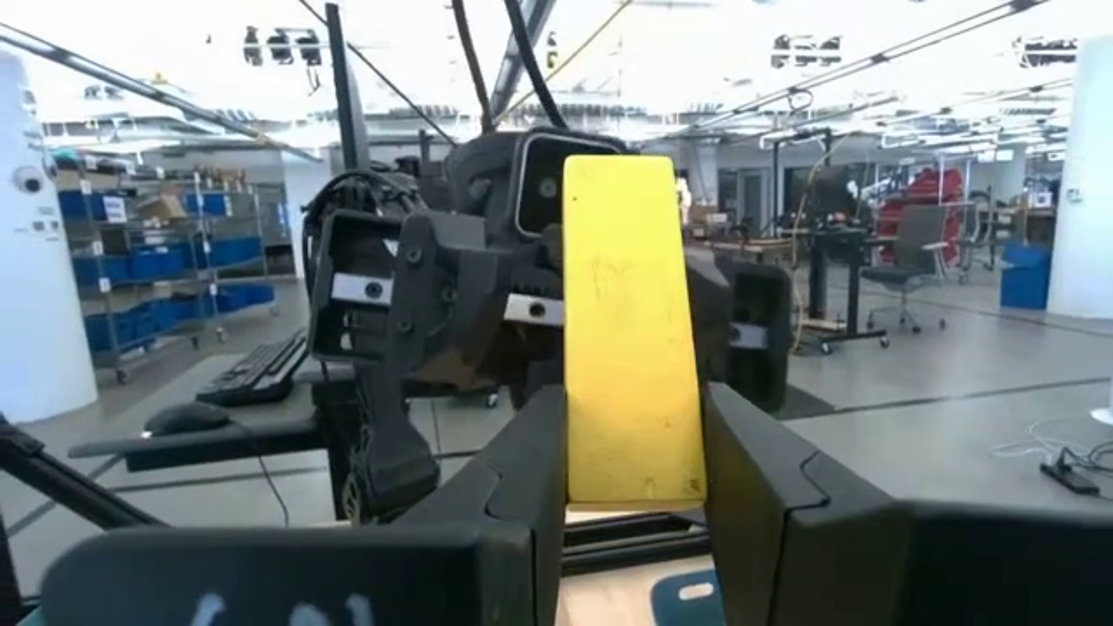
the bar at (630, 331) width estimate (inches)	1
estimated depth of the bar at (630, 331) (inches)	4
